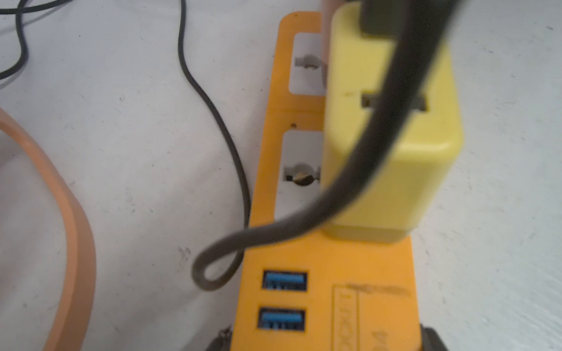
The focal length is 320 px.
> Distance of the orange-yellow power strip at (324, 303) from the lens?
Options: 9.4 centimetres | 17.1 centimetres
9.4 centimetres
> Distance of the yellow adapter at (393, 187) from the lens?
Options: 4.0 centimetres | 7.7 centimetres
7.7 centimetres
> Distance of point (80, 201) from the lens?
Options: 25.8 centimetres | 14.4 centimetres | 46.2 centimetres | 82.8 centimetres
14.4 centimetres
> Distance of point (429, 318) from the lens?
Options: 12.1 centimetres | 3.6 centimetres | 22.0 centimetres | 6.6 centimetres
12.1 centimetres
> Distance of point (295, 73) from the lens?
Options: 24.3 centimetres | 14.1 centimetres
14.1 centimetres
